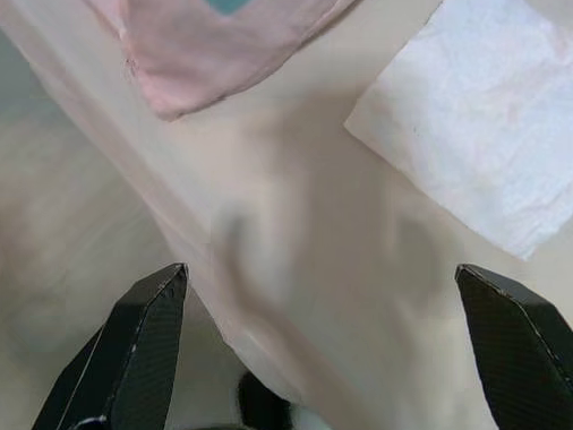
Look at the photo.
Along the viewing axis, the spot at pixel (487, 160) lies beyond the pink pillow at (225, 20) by 2.6 cm.
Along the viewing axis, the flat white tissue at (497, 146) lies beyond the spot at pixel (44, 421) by 13.1 cm.
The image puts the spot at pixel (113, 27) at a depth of 22.2 cm.
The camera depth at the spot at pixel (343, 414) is 20.5 cm.
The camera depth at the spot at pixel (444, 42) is 20.2 cm.
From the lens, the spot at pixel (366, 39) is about 20.3 cm away.
